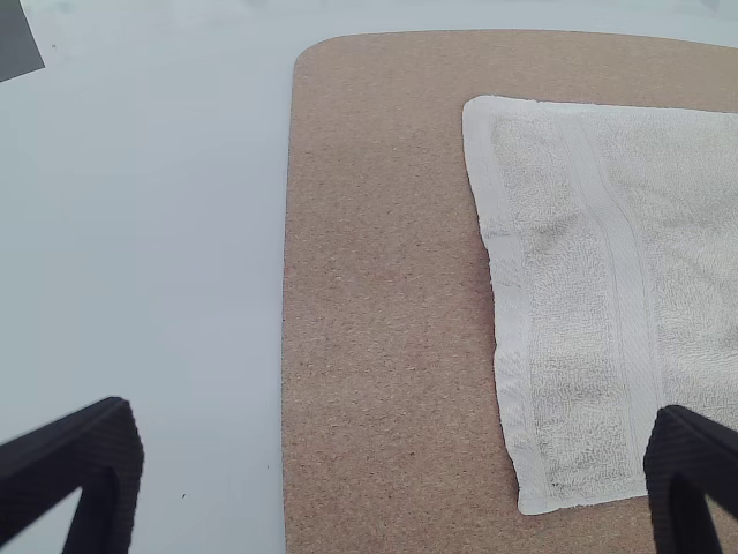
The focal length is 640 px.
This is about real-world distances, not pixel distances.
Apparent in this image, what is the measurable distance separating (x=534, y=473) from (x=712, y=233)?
190mm

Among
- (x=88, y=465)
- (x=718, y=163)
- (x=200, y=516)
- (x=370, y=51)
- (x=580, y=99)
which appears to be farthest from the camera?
(x=370, y=51)

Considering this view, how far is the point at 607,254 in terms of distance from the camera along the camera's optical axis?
0.34 metres

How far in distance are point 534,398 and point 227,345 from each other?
0.511 feet

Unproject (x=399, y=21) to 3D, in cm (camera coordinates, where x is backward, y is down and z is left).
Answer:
(-45.9, -20.8, -0.1)

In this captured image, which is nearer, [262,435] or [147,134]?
[262,435]

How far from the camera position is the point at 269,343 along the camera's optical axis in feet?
1.04

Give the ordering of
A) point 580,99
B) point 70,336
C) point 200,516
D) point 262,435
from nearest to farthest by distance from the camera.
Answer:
point 200,516, point 262,435, point 70,336, point 580,99

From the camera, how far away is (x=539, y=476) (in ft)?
0.90

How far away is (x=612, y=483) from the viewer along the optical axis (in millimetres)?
271

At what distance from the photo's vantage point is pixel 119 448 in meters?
0.09

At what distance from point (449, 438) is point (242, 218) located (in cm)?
17.2

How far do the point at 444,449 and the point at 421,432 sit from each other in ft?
0.04

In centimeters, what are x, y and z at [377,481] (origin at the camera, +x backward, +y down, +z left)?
(-27.7, 8.7, 0.9)

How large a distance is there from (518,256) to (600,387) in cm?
8.6

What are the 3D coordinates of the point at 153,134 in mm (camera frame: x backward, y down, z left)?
(-400, -106, 169)

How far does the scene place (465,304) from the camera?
0.33 metres

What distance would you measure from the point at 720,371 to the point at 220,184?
0.31 metres

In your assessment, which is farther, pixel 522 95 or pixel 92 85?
pixel 92 85

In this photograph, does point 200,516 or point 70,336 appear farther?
point 70,336

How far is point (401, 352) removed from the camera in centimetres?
31.1

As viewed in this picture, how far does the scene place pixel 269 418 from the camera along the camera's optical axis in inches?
11.63

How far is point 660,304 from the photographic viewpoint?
1.058ft
